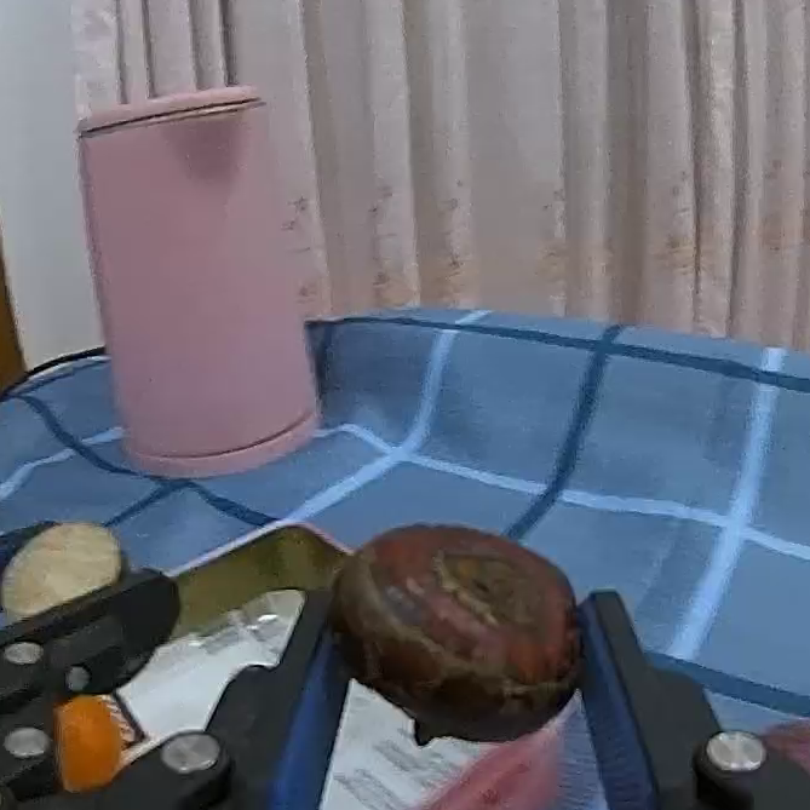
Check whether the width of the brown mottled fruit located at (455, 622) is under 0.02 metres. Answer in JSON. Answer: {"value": false}
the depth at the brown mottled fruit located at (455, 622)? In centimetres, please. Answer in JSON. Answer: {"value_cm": 9.7}
